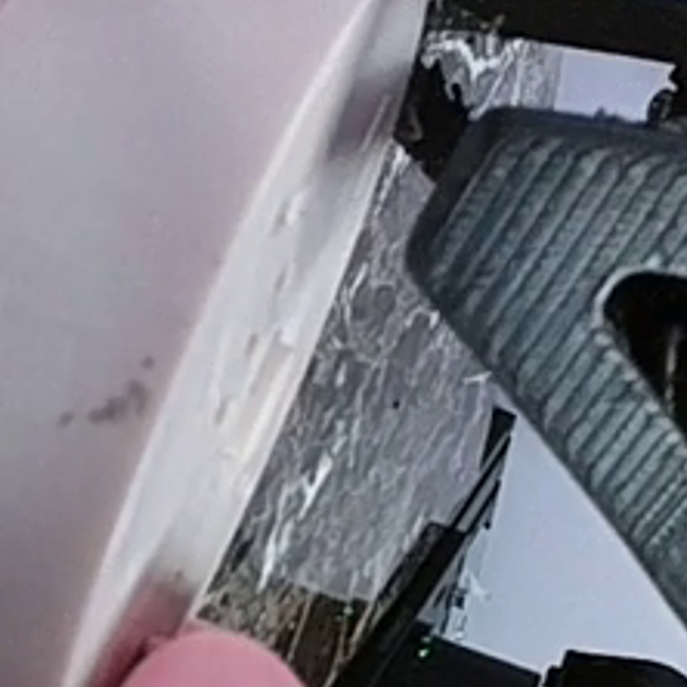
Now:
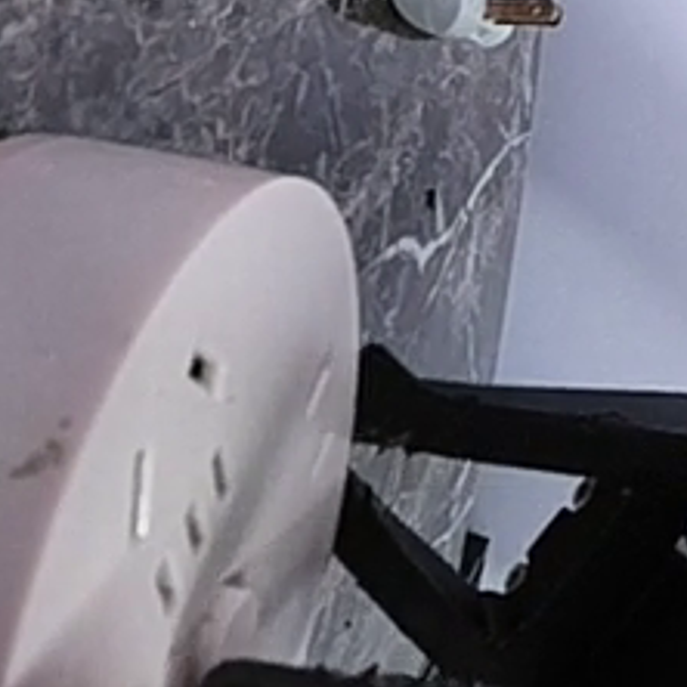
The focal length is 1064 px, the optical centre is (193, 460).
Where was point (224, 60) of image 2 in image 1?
out of view
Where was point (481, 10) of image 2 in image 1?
out of view
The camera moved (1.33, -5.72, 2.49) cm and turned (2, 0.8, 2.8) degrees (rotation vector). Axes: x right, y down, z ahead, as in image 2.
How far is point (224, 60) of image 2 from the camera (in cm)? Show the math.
Same point in image 1: out of view, so can't triangulate
Estimated depth ≈ 14.9 cm
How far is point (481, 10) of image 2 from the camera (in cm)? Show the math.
Same point in image 1: out of view, so can't triangulate
Estimated depth ≈ 21.8 cm
